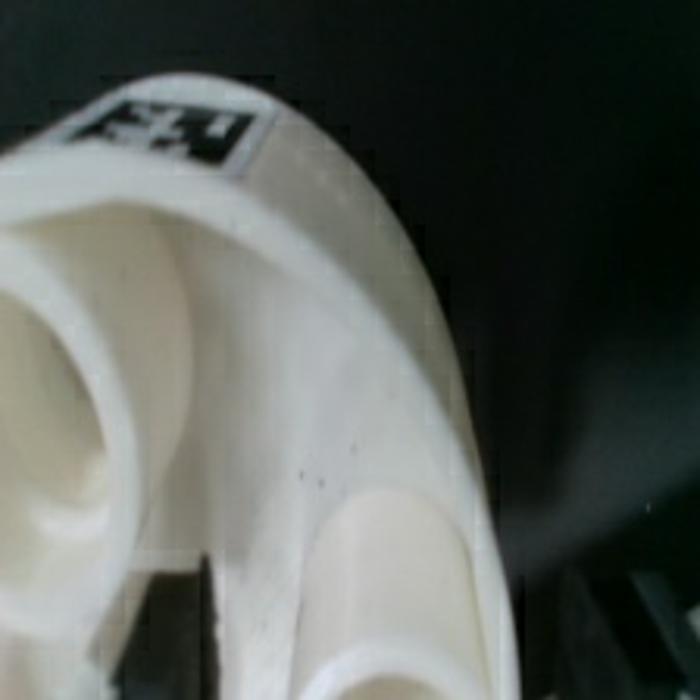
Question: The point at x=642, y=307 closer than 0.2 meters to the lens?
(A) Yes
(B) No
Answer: (A) Yes

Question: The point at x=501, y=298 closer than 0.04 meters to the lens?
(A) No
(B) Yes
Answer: (A) No

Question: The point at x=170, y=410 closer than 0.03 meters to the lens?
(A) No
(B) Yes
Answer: (A) No

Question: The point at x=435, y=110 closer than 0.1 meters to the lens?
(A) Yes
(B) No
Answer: (A) Yes

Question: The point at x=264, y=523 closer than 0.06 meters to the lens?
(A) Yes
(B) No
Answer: (B) No

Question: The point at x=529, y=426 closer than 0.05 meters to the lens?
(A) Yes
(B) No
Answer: (B) No

